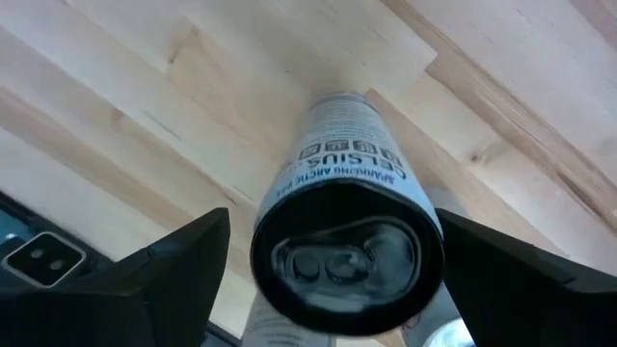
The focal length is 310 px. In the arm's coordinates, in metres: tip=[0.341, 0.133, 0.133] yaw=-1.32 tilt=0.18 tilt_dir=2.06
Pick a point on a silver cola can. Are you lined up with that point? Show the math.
Silver cola can: at (348, 250)
Spot straight below the gripper: (336, 223)
Gap right in the image ≈ 0.005 m
Gap up in the image ≈ 0.005 m (as if seen from straight overhead; perspective puts the point's pixel below the landing spot)
Image right, in the arm's axes = (cos(yaw), sin(yaw)) = (cos(-1.32), sin(-1.32)) = (0.248, -0.969)
Image up, in the arm's axes = (-sin(yaw), cos(yaw)) = (0.969, 0.248)
Move = gap right × image right + gap up × image up = 0.005 × (0.248, -0.969) + 0.005 × (0.969, 0.248) = (0.006, -0.004) m
Target = tip + move = (0.341, 0.133) + (0.006, -0.004) = (0.347, 0.129) m
Distance to move = √(0.006² + (-0.004)²) = 0.007 m
Lined up (within 0.02 m)? 0.007 < 0.02, so yes
